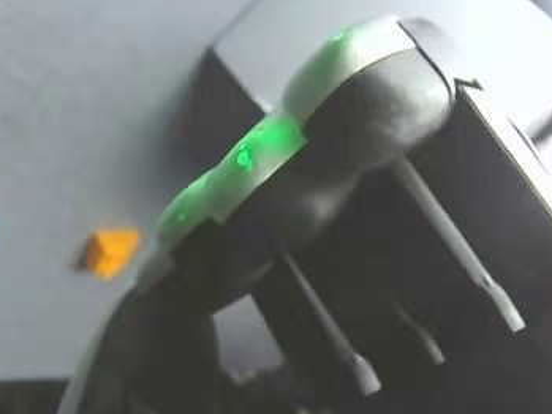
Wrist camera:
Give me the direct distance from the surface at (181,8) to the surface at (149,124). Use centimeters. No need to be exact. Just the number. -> 8
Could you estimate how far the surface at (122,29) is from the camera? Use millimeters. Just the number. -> 312
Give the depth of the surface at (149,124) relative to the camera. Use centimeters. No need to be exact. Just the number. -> 37
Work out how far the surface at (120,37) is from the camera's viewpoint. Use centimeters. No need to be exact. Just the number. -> 32
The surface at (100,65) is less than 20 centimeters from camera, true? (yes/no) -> No.
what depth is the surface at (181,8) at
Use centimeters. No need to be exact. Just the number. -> 32
